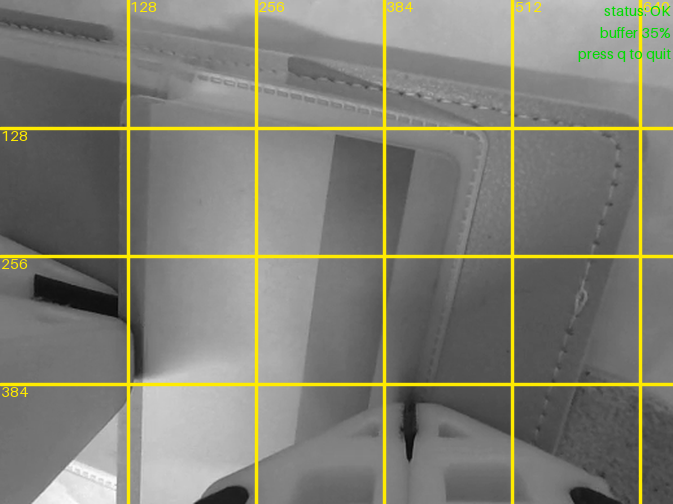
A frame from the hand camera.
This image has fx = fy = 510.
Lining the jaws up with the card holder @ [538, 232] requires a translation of 1.9 centimeters to the right and 3.9 centimeters up.
